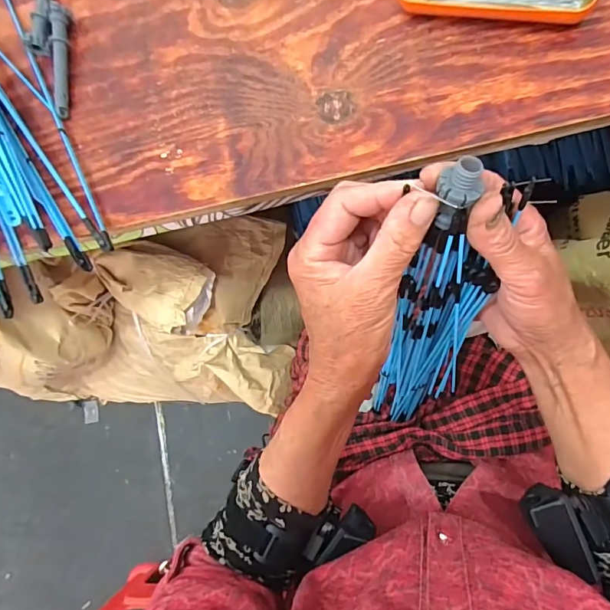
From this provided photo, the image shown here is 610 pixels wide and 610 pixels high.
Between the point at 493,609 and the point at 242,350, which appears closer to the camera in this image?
the point at 493,609

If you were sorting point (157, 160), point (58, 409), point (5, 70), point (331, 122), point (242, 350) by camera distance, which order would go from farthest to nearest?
point (58, 409)
point (242, 350)
point (5, 70)
point (157, 160)
point (331, 122)

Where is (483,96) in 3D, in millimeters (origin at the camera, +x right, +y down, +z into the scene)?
(139, -160, 327)

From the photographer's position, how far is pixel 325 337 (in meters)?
0.251

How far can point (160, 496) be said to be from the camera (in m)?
1.258

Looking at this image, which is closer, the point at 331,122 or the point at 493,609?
the point at 493,609

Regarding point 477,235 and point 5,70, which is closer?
point 477,235

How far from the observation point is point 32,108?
1.462 ft

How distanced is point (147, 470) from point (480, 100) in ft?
4.182

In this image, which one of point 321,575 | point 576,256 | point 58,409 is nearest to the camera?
point 321,575

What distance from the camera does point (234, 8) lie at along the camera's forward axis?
15.74 inches

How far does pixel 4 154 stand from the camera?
0.419m

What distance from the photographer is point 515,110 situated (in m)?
0.319

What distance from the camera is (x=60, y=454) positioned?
1343 mm

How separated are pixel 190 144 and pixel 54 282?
0.482 meters

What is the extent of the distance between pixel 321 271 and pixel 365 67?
8.18 inches

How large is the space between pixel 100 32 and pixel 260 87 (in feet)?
0.558

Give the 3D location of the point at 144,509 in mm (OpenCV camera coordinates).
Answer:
(-449, 592, 1282)

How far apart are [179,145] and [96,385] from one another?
0.876 m

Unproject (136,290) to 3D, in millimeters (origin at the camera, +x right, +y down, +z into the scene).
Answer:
(-244, -20, 686)

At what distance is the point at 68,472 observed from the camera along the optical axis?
4.340ft

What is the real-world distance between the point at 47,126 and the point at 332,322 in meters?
0.352

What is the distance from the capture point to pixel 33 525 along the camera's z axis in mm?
1324
